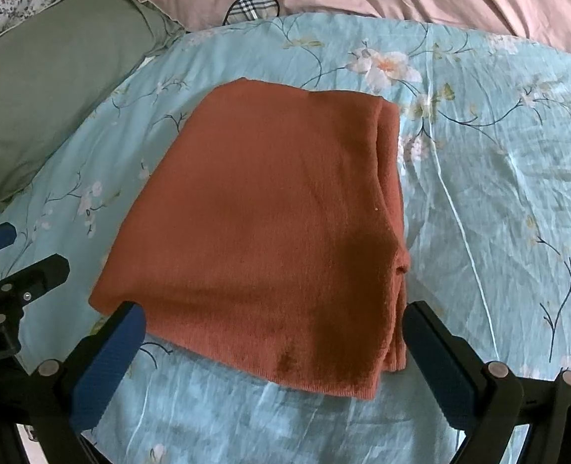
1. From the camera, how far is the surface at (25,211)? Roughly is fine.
Looks like 37 cm.
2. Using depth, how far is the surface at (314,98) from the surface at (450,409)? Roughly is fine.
34 cm or so.
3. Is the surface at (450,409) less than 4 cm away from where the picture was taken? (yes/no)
no
